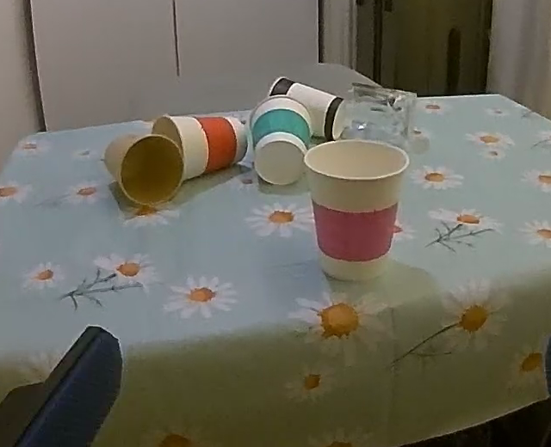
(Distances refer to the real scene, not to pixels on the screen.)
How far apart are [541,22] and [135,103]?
4.426 ft

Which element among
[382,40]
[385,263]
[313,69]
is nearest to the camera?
[385,263]

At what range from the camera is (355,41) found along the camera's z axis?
1.600 m

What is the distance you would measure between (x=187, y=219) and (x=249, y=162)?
148mm

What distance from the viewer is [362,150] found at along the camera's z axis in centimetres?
40.4

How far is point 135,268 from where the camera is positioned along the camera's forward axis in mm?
431

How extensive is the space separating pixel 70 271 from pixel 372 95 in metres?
0.416

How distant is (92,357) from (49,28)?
1.834 metres

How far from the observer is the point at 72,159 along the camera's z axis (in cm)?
65.6

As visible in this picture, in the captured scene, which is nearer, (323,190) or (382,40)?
(323,190)

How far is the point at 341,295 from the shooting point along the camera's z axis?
384mm

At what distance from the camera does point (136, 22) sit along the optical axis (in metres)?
1.685

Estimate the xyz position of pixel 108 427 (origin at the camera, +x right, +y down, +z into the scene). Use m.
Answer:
(-0.124, 0.149, 0.356)

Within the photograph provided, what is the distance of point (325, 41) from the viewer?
183.1 cm

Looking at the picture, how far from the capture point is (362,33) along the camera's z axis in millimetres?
1546

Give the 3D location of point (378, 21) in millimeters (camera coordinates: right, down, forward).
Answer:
(291, -584, 1441)

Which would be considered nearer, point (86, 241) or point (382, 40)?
point (86, 241)

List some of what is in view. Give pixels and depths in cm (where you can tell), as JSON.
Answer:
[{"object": "pink band", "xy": [356, 209]}, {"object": "light blue daisy cloth", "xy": [249, 323], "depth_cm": 36.2}, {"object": "clear glass", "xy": [380, 113]}]
